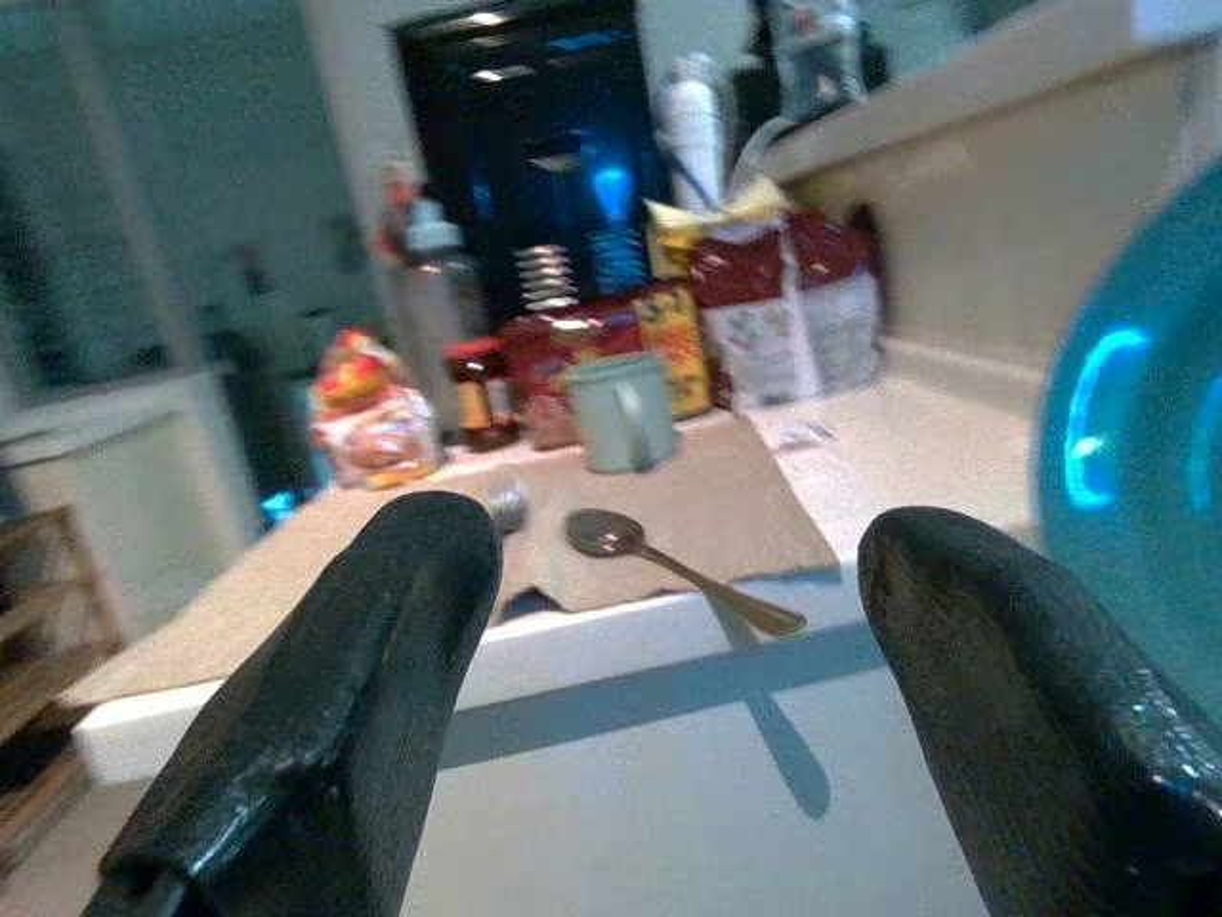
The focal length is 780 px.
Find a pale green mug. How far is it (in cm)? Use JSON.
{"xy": [623, 407], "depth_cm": 57.9}
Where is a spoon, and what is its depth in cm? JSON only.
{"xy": [669, 564], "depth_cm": 40.9}
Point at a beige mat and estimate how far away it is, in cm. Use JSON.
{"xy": [287, 554], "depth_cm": 57.8}
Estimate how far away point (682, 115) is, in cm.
87.4
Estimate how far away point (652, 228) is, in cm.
86.0
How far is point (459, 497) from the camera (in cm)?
9.6
